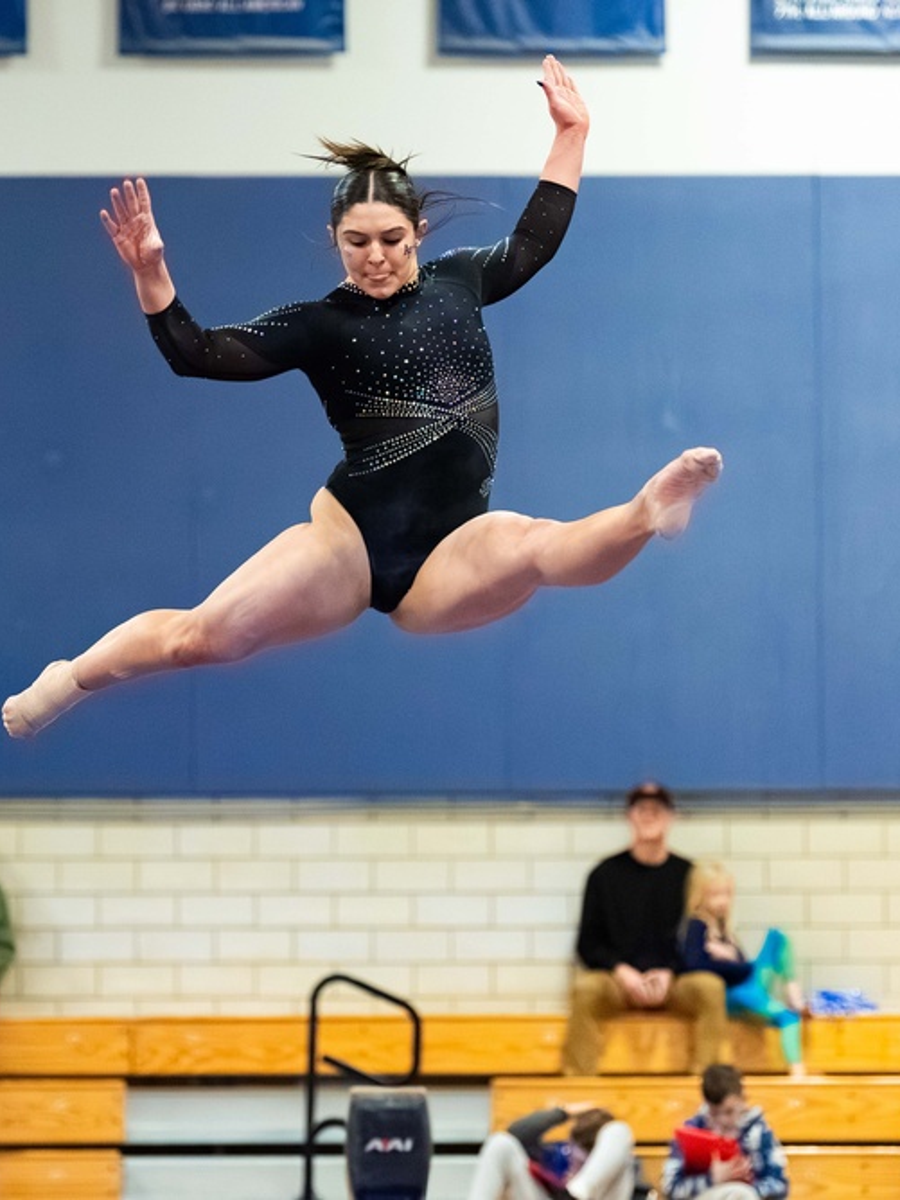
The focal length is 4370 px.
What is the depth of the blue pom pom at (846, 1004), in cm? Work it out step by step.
Endpoints: (807, 1005), (877, 1005)
True size ≈ 30.6 cm
Apparent size = 877 − 807 = 70 px
Depth = focal length × true size / apparent size = 4370 × 30.6 / 70 = 1910.3 cm
